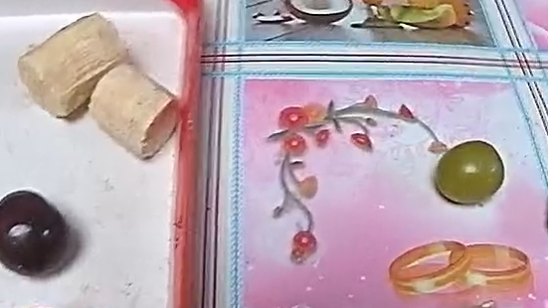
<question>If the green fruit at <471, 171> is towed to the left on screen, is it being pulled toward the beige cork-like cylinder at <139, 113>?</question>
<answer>Yes</answer>
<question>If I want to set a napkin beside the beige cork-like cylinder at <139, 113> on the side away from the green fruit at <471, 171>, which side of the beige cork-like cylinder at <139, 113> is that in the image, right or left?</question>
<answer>Left</answer>
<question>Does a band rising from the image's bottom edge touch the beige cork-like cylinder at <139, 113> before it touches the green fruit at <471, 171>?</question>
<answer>No</answer>
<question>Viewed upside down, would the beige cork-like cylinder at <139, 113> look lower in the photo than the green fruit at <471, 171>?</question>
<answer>Yes</answer>
